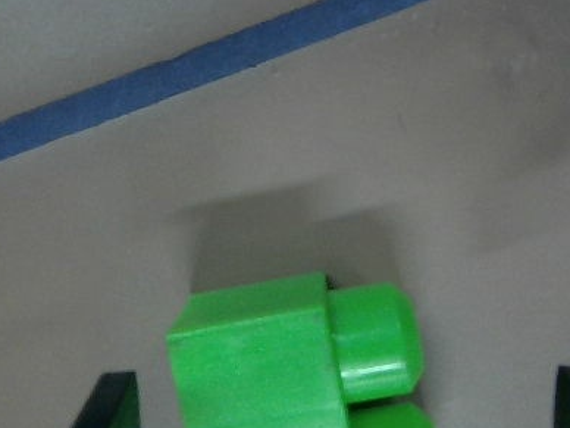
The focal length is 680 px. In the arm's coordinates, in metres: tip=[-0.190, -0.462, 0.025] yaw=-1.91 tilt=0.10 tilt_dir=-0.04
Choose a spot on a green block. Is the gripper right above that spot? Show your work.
Green block: at (271, 359)
Where the gripper would land: (342, 385)
Offset right in the picture ≈ -0.017 m
Offset up in the picture ≈ 0.008 m
Picture right, in the arm's axes = (cos(yaw), sin(yaw)) = (cos(-1.91), sin(-1.91)) = (-0.333, -0.943)
Picture up, in the arm's axes = (-sin(yaw), cos(yaw)) = (0.943, -0.333)
Move = offset right × picture right + offset up × picture up = -0.017 × (-0.333, -0.943) + 0.008 × (0.943, -0.333) = (0.013, 0.013) m
Goal = tip + move = (-0.190, -0.462) + (0.013, 0.013) = (-0.177, -0.449) m
Length of the move = √(0.013² + 0.013²) = 0.018 m
Lined up (within 0.02 m)? 0.018 < 0.02, so yes
